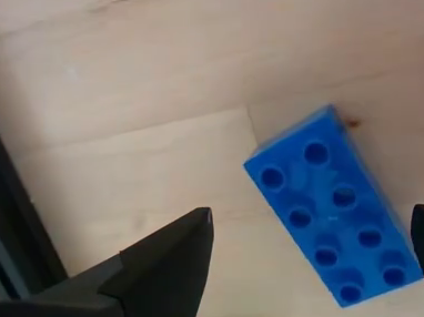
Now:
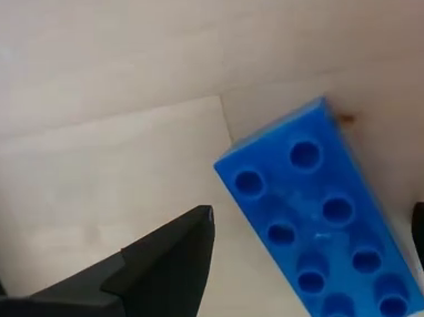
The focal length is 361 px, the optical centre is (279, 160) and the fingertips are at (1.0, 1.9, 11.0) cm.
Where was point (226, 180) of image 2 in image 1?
[254, 175]
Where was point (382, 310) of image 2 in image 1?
[385, 279]
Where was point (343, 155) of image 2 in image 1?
[347, 153]
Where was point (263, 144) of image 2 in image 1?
[282, 146]
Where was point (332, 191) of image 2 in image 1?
[339, 182]
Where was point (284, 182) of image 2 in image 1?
[301, 176]
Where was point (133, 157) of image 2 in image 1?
[175, 158]
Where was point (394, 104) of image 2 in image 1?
[391, 110]
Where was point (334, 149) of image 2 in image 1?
[340, 148]
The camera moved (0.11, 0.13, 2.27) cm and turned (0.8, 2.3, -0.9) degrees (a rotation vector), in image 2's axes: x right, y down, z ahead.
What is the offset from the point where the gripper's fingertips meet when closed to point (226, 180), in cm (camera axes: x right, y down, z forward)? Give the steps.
Same point in image 1: (254, 175)
Lens distortion: small
With the camera's turn undone = (254, 175) rotated by (-0.8, -2.3, 0.9) degrees = (239, 180)
Shift in x = 239 - 226 = 13 px
Pixels from centre = 239 - 279 = -40 px
Depth = (focal length * move right - pixels from centre * move ahead) / shift = (361 * 0.11 - (-40) * 2.27) / 13 = (39.71 - (-90.8)) / 13 = 130.51 / 13 = 10.0 cm
Right of the camera = (x - centre x) * depth / focal length = (226 - 279) * 10.0 / 361 = -1.5 cm
Down from the camera = (y - centre y) * depth / focal length = (180 - 160) * 10.0 / 361 = 0.6 cm
From the fingertips = (right, down, depth) - fingertips = (-1.5, 0.6, 10.0) - (1.0, 1.9, 11.0) = (-2.5, -1.3, -1.0) cm
Is that point where the fingertips would close? maybe
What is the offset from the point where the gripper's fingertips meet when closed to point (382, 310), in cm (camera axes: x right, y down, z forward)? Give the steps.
Same point in image 1: (385, 279)
Lens distortion: small
With the camera's turn undone = (385, 279) rotated by (-0.8, -2.3, 0.9) degrees = (368, 285)
Shift in y = 285 - 310 = -25 px
Pixels from centre = 285 - 160 = 125 px
Depth = (focal length * move down - pixels from centre * move ahead) / shift = (361 * 0.13 - 125 * 2.27) / (-25) = (46.93 - 283.75) / (-25) = -236.82 / (-25) = 9.5 cm
Right of the camera = (x - centre x) * depth / focal length = (382 - 279) * 9.5 / 361 = 2.7 cm
Down from the camera = (y - centre y) * depth / focal length = (310 - 160) * 9.5 / 361 = 3.9 cm
From the fingertips = (right, down, depth) - fingertips = (2.7, 3.9, 9.5) - (1.0, 1.9, 11.0) = (1.7, 2.0, -1.5) cm
Is that point where the fingertips would close? maybe
